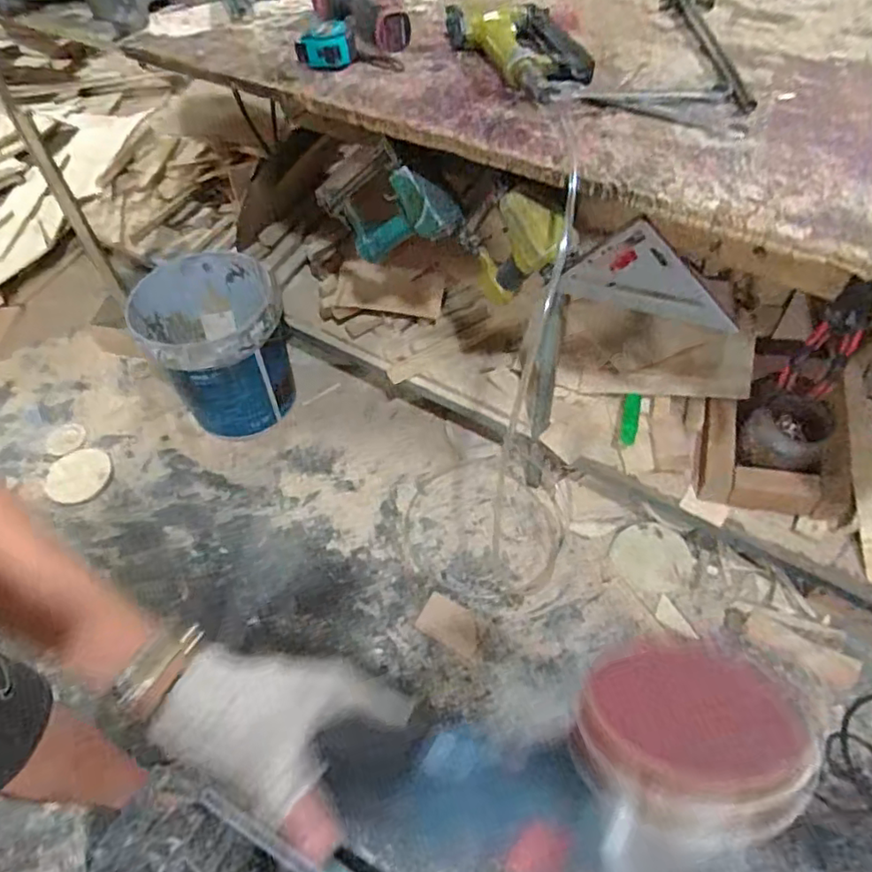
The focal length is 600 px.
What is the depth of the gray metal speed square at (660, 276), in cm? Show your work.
Edges: (562, 284), (736, 325)
True size ≈ 21.2 cm
Apparent size = √((736 − 562)² + (325 − 284)²) = 179 px
Distance from the camera = focal length × true size ÷ apparent size = 600 × 21.2 ÷ 179 = 71.1 cm
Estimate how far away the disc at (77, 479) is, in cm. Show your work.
Edges: (44, 477), (111, 477)
True size ≈ 14.9 cm
Apparent size = 111 − 44 = 67 px
Distance from the camera = focal length × true size ÷ apparent size = 600 × 14.9 ÷ 67 = 133.4 cm
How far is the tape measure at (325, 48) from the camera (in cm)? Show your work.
Edges: (294, 45), (355, 45)
True size ≈ 7.8 cm
Apparent size = 355 − 294 = 61 px
Distance from the camera = focal length × true size ÷ apparent size = 600 × 7.8 ÷ 61 = 76.7 cm
